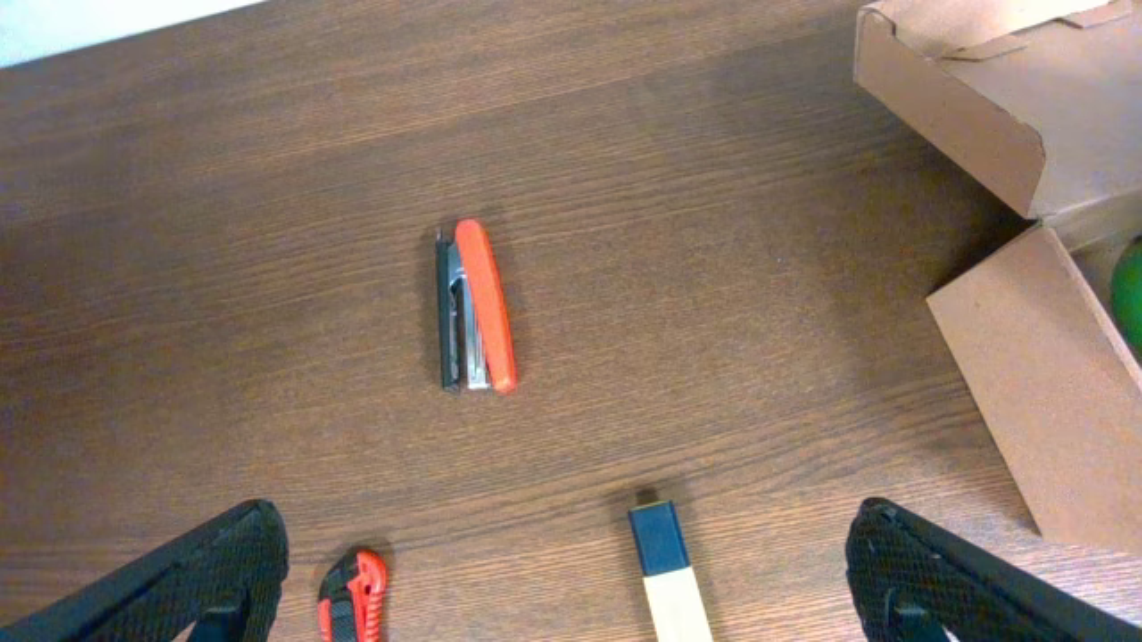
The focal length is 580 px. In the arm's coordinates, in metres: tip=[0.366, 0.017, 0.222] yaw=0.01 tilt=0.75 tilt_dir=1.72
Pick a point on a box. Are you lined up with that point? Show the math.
Box: at (1009, 74)
Where the gripper would land, going straight down: (625, 502)
Error right in the image: about 0.188 m
Error up in the image: about 0.196 m
Image right, in the arm's axes = (cos(yaw), sin(yaw)) = (cos(0.01), sin(0.01)) = (1.000, 0.010)
Image up, in the arm's axes = (-sin(yaw), cos(yaw)) = (-0.010, 1.000)
Move = error right * image right + error up * image up = 0.188 * (1.000, 0.010) + 0.196 * (-0.010, 1.000) = (0.186, 0.198) m
New position = tip + move = (0.366, 0.017) + (0.186, 0.198) = (0.552, 0.215) m
Distance to move = sqrt(0.186^2 + 0.198^2) = 0.272 m
Lined up (within 0.02 m)? 0.272 >= 0.02, so no
